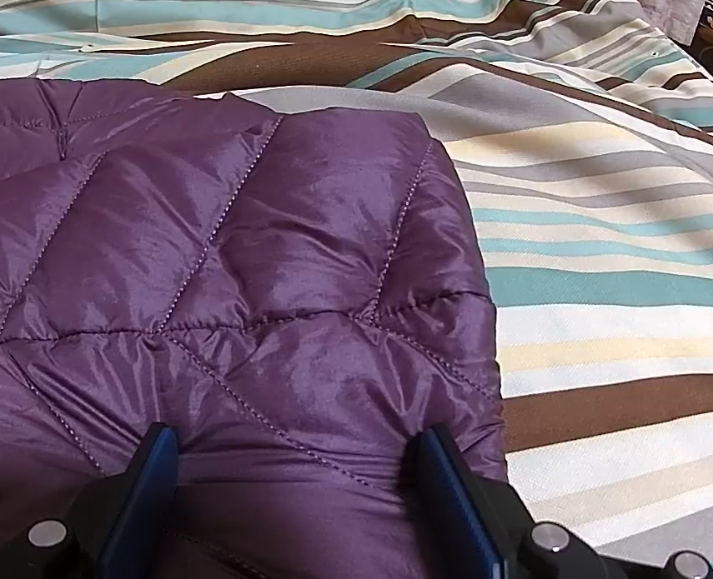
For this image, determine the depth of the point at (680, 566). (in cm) The point at (680, 566) is at a depth of 6 cm.
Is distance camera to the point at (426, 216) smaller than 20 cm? Yes.
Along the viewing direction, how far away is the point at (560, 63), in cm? The distance from the camera to the point at (560, 63) is 66 cm.
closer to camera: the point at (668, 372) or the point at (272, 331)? Of the point at (668, 372) and the point at (272, 331), the lower depth value goes to the point at (272, 331).
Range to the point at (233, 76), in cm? The point at (233, 76) is at a depth of 27 cm.
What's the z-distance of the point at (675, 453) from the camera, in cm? In camera coordinates, the point at (675, 453) has a depth of 14 cm.
